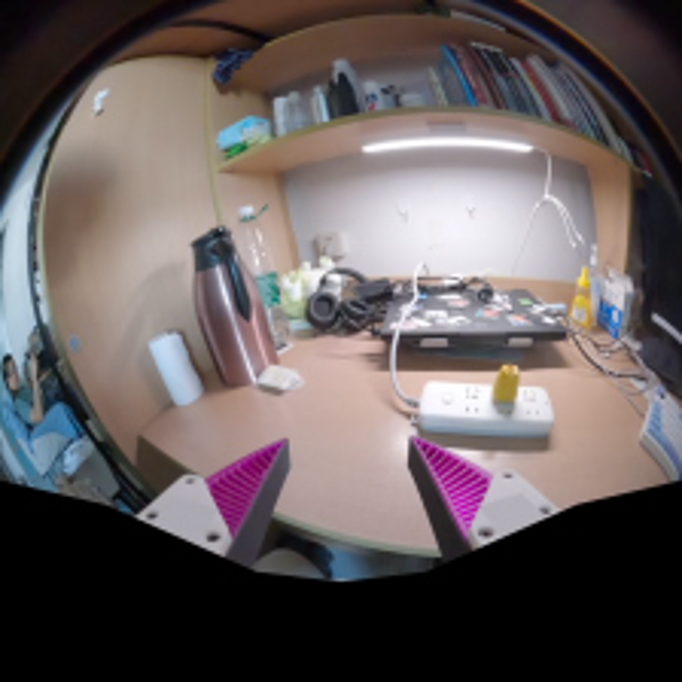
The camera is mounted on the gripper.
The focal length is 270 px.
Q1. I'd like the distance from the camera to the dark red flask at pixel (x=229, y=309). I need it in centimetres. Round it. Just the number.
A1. 42

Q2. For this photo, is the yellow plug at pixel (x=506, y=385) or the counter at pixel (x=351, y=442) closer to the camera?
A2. yellow plug

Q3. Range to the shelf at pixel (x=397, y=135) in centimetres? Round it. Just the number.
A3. 46

